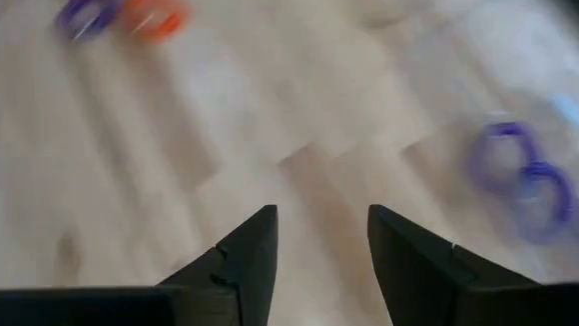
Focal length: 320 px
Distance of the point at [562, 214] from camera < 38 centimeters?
Yes

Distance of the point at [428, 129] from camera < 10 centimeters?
No

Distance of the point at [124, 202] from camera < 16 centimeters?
No

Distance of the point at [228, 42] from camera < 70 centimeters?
Yes

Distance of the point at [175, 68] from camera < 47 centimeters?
Yes

